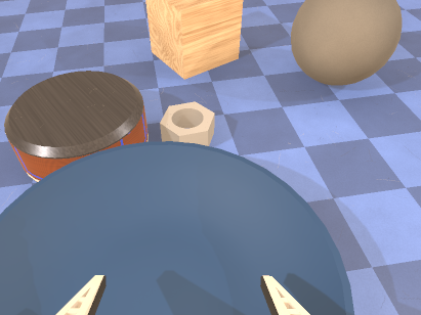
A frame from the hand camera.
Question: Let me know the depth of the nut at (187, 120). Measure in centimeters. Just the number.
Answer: 25.0

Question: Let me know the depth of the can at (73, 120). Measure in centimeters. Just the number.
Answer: 20.5

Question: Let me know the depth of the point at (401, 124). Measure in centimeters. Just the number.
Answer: 26.0

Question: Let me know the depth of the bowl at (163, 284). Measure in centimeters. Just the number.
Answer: 16.7

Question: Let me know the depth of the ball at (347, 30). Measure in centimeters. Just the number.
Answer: 24.1

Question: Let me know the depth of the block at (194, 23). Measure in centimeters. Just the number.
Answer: 27.2

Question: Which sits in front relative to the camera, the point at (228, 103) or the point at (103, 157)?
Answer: point at (103, 157)

